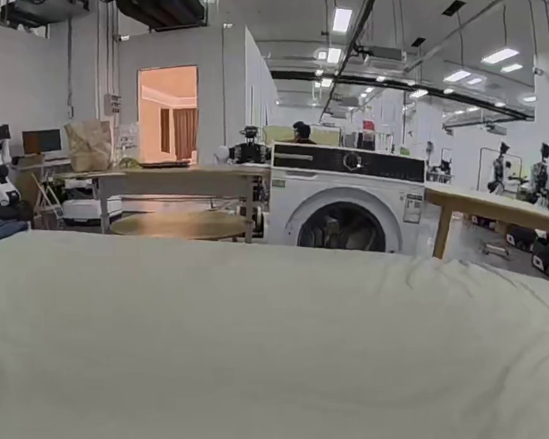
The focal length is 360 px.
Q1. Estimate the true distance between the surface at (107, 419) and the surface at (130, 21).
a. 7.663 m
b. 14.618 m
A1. a. 7.663 m

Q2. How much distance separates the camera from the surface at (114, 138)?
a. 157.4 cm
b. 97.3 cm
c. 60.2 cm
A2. a. 157.4 cm

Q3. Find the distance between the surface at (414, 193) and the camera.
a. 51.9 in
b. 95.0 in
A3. a. 51.9 in

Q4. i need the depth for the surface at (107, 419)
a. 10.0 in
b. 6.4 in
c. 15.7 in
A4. a. 10.0 in

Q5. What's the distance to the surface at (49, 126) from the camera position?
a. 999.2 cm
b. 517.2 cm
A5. b. 517.2 cm

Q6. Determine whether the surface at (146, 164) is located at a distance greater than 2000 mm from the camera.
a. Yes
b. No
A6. b. No

